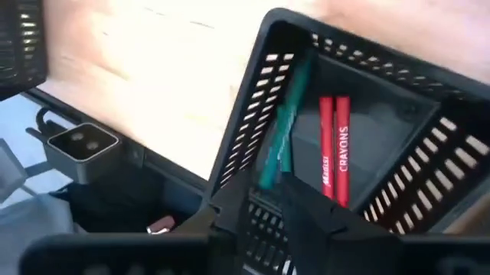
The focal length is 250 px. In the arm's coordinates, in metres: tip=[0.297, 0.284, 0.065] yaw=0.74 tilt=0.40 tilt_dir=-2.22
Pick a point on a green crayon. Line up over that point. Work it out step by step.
Green crayon: at (282, 137)
Spot straight below the gripper: (299, 124)
Gap right in the picture ≈ -0.010 m
Gap up in the picture ≈ -0.009 m
Picture right, in the arm's axes = (cos(yaw), sin(yaw)) = (cos(0.74), sin(0.74)) = (0.738, 0.674)
Picture up, in the arm's axes = (-sin(yaw), cos(yaw)) = (-0.674, 0.738)
Move = gap right × picture right + gap up × picture up = -0.010 × (0.738, 0.674) + (-0.009) × (-0.674, 0.738) = (-0.001, -0.013) m
Target = tip + move = (0.297, 0.284) + (-0.001, -0.013) = (0.296, 0.271) m
Length of the move = √((-0.001)² + (-0.013)²) = 0.013 m
Lined up already (within 0.02 m)? 0.013 < 0.02, so yes
